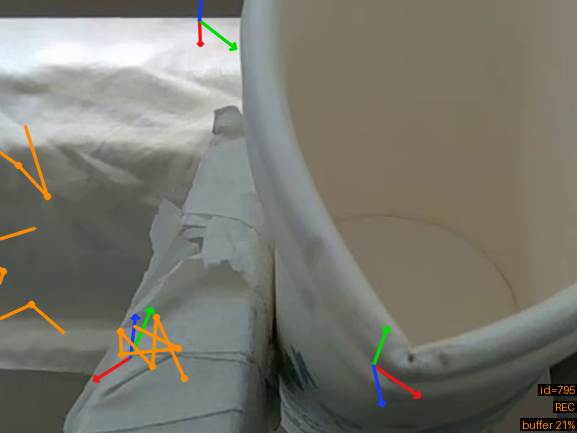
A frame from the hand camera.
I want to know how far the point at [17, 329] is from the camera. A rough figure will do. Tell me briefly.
Close to 82 centimeters.

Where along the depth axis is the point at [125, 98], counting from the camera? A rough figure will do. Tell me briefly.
I'd estimate 80 centimeters.

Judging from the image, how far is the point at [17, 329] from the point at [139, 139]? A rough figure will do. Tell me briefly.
About 25 centimeters apart.

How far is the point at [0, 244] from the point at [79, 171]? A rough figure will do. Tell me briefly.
Approximately 13 centimeters.

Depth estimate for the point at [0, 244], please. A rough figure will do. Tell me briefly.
The point at [0, 244] sits about 82 centimeters away.

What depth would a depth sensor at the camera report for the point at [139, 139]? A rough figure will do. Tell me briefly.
Maybe 78 centimeters.

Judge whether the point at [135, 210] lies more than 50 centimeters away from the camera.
Yes.

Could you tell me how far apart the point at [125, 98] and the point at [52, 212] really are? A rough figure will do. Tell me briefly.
Best guess: 14 centimeters.

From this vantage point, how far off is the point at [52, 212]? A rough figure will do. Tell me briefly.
The point at [52, 212] sits about 80 centimeters away.

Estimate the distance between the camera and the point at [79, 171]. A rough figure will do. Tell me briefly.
The camera is 78 centimeters from the point at [79, 171].

